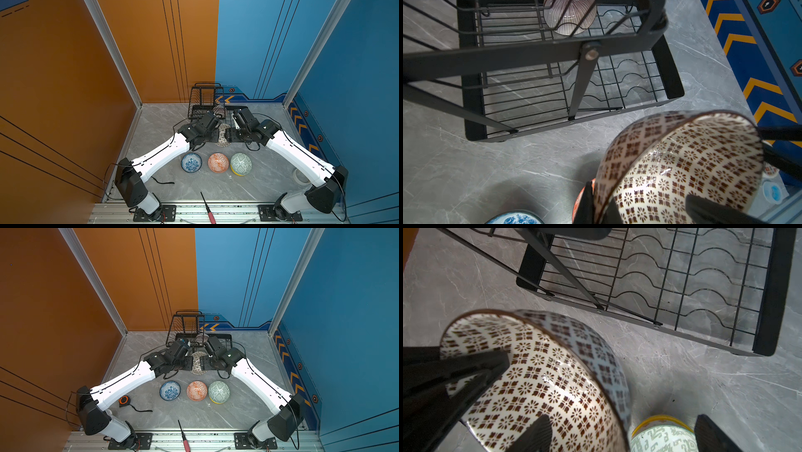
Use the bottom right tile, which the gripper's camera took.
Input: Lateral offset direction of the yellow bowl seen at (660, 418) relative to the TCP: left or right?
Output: right
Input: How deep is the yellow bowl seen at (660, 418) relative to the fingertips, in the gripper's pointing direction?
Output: about 9.6 cm
